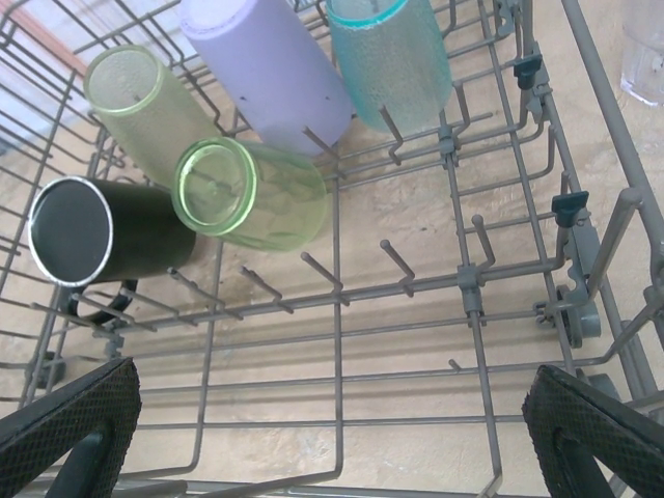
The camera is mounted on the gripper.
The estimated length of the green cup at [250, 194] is 0.110 m.
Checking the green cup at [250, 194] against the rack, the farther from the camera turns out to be the rack.
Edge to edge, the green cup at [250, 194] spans 0.067 m.
